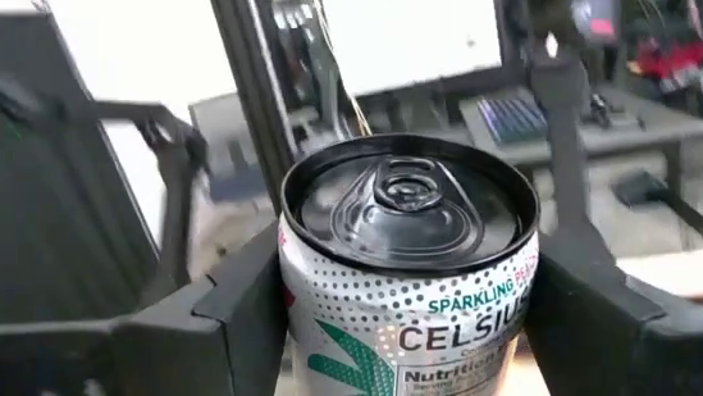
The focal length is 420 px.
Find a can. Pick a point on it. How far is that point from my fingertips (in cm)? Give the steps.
Where the fingertips would meet: pixel (411, 236), depth ≈ 10.9 cm
Can: pixel (410, 213), depth ≈ 8.5 cm
Forward = object depth - fingertip depth = 8.5 - 10.9 = -2.4 cm
Right of the fingertips ≈ -0.3 cm
Down from the fingertips ≈ -0.9 cm
Total distance = √(forward² + right² + down²) = √((-2.4)² + (-0.3)² + (-0.9)²) = 2.6 cm
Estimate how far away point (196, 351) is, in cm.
5.3
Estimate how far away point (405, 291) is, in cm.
7.2
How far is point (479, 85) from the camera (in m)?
3.065
